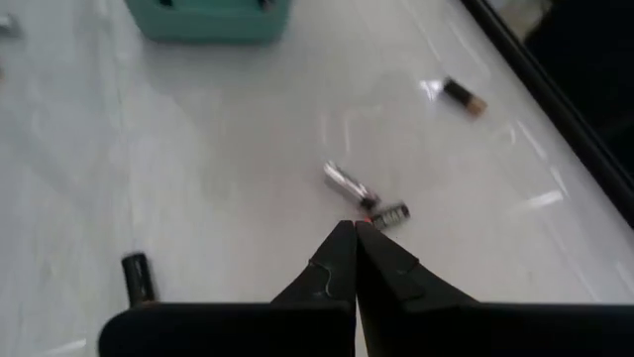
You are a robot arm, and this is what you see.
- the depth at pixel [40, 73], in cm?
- ~25.4 centimetres
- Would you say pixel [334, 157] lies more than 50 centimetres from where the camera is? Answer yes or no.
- No
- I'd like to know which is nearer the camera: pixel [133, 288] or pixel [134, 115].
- Pixel [133, 288]
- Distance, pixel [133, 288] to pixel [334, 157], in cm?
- ~17.0 centimetres
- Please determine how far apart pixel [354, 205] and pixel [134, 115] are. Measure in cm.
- ~18.8 centimetres
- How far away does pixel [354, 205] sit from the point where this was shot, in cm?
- ~25.5 centimetres
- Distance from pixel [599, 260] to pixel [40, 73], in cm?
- ~49.1 centimetres
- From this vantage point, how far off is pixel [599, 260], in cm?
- ~27.6 centimetres
